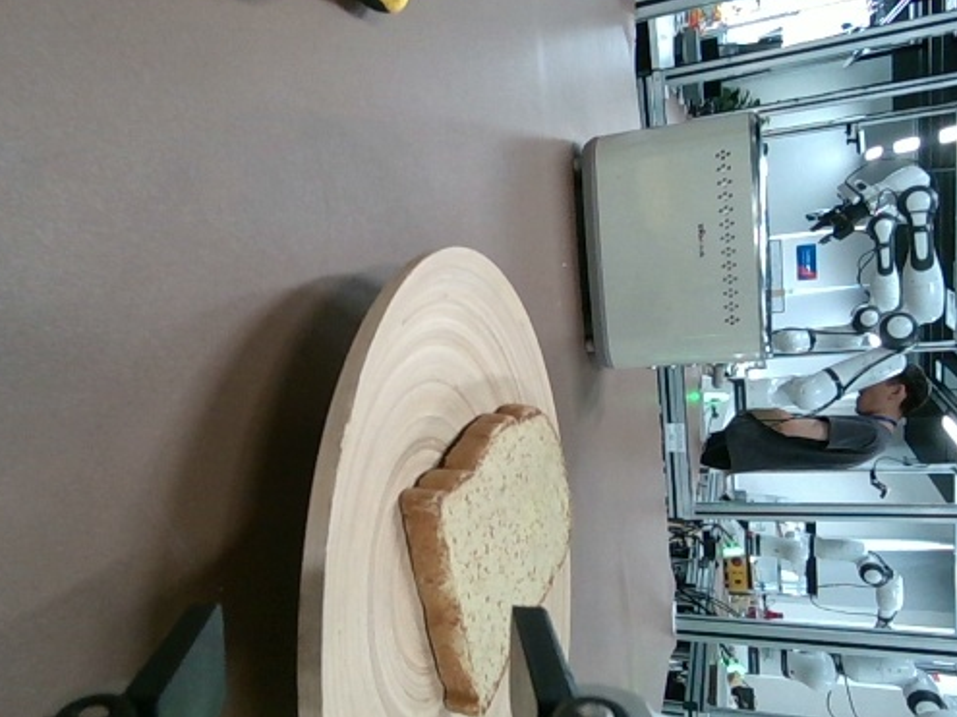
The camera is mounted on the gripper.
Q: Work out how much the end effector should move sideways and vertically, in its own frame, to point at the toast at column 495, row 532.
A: Right by 2.0 in; down by 1.0 in.
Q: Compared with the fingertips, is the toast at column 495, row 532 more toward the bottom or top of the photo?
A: Top.
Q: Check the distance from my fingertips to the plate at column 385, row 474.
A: 5.4 in.
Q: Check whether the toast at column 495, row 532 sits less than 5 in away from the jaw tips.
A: No.
